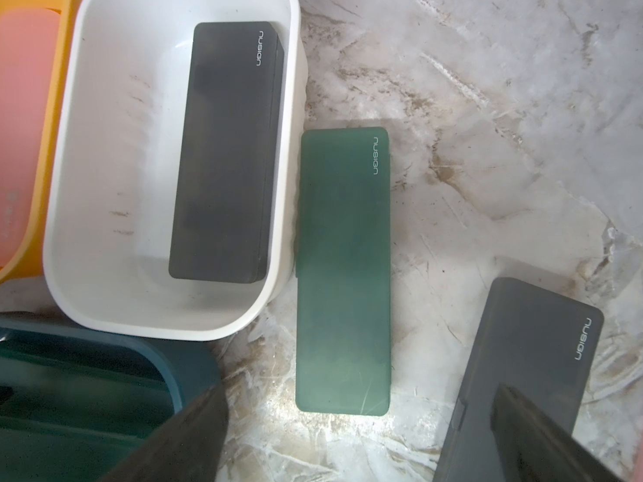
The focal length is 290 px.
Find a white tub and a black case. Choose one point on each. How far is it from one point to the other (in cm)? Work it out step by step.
White tub: pixel (63, 158), depth ~ 19.9 cm
Black case: pixel (228, 150), depth ~ 22.8 cm
Offset across the image ~ 10.1 cm
Depth offset = 22.8 - 19.9 = 2.9 cm
Total distance = sqrt(offset across the image**2 + depth offset**2) = sqrt(10.1**2 + 2.9**2) = 10.5 cm
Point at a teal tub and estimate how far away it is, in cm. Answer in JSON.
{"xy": [143, 346], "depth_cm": 18.1}
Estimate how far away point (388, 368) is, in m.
0.21
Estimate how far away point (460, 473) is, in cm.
19.8
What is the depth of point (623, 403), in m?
0.21
